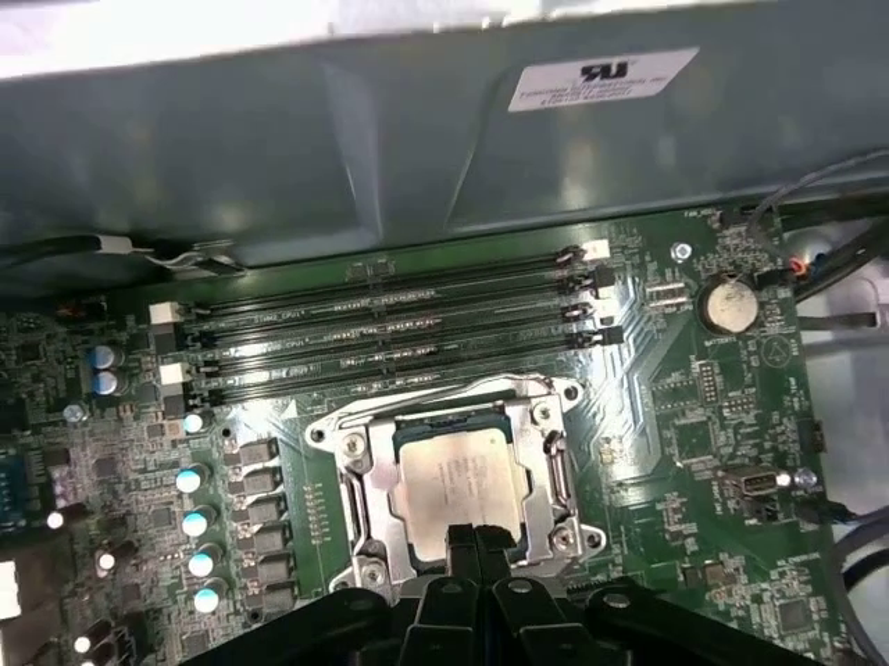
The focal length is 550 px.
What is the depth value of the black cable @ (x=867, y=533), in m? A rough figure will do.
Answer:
Approximately 0.19 m
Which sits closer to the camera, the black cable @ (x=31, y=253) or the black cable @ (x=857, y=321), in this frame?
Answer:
The black cable @ (x=31, y=253)
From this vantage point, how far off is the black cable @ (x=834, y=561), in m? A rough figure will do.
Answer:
Approximately 0.20 m
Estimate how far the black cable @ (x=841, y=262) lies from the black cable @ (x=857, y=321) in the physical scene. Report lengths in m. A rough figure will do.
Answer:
Approximately 0.03 m
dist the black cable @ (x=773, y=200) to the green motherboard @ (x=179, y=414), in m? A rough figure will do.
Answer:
Approximately 0.21 m
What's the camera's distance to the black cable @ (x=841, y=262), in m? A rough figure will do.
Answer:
Approximately 0.23 m
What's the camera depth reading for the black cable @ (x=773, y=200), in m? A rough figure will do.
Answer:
Approximately 0.19 m
